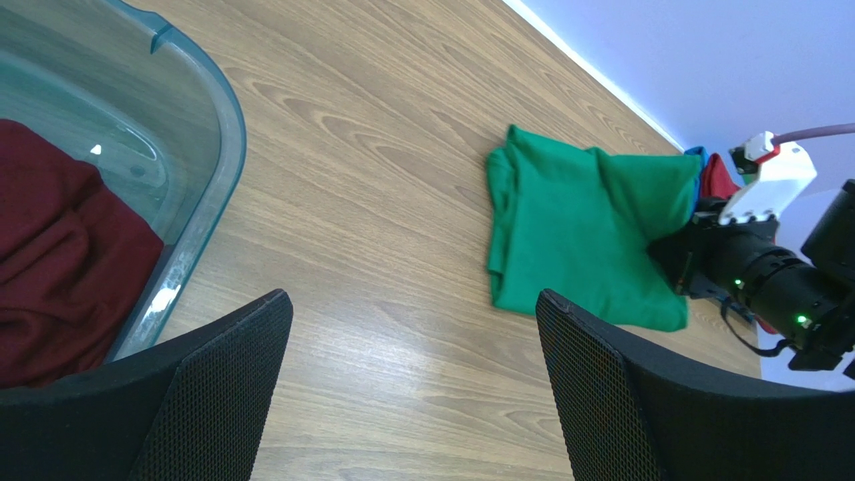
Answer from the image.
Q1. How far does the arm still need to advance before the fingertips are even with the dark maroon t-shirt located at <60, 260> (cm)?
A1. About 5.8 centimetres, forward only.

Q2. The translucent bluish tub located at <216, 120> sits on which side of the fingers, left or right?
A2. My answer: left.

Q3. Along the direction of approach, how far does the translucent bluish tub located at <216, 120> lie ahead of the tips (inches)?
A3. Roughly 5.9 inches.

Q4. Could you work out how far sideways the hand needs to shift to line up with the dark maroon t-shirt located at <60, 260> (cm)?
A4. About 18.9 centimetres to the left.

